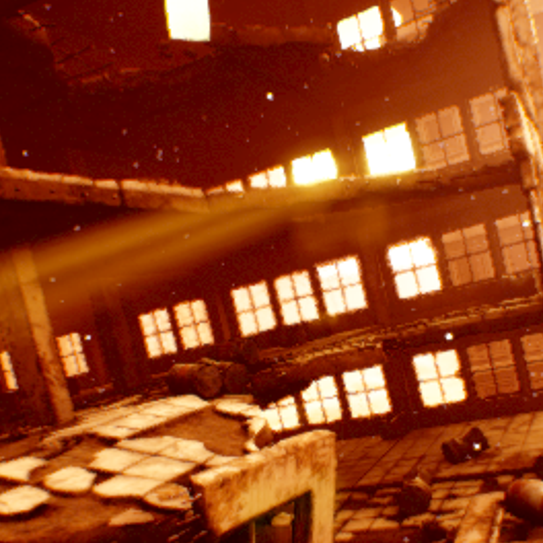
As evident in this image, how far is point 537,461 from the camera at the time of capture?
34.8ft

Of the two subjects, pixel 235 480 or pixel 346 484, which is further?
pixel 346 484

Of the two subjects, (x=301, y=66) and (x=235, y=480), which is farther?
(x=301, y=66)

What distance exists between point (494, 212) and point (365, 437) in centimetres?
691

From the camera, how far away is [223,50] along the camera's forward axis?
497 inches

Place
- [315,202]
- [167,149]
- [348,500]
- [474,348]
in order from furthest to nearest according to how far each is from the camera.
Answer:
[474,348], [167,149], [348,500], [315,202]

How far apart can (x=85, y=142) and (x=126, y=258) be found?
377 centimetres

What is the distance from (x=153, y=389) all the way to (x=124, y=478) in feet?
22.4

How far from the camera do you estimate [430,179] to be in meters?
10.7

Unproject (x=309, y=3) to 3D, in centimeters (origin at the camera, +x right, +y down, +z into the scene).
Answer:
(108, -683, 1822)

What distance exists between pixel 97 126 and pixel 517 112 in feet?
31.5

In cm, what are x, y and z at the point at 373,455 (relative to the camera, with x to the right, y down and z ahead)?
(251, 454, 1547)

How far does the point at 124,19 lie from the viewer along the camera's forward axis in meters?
17.1

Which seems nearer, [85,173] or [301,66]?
[301,66]

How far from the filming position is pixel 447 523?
994 cm

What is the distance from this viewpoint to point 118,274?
15779 mm

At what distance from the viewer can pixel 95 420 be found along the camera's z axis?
27.6 feet

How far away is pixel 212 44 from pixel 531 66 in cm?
552

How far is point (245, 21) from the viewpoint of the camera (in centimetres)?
1856

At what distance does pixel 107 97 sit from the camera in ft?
44.3

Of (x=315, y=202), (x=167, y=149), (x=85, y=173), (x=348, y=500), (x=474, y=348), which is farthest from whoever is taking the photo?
(x=474, y=348)

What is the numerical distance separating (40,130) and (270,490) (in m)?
11.3

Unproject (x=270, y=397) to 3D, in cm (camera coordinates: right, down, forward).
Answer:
(1, 226, 1131)
